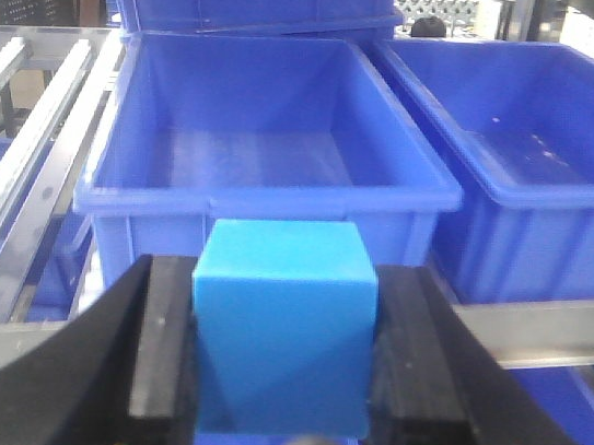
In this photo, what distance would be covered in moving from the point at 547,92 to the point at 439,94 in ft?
0.621

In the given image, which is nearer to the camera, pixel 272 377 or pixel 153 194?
pixel 272 377

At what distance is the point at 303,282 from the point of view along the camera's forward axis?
98 mm

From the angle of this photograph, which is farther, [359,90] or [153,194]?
[359,90]

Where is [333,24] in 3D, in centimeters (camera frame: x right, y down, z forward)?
(6.0, -32.7, 87.5)

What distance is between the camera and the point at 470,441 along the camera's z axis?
7.1 centimetres

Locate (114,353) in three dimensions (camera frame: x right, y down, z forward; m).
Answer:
(-0.027, 0.019, 0.080)

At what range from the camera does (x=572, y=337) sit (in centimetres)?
66.6

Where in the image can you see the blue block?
(284,306)

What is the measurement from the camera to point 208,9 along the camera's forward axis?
2.752ft

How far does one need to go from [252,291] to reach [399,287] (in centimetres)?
2.8

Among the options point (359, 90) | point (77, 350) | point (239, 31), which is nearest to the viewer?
point (77, 350)

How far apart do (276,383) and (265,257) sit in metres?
0.025

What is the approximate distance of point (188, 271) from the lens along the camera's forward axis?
0.104m

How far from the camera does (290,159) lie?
87.5cm

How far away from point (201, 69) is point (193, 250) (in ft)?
1.460

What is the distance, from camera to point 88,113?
88.6 centimetres

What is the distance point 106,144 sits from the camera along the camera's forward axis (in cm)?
52.4
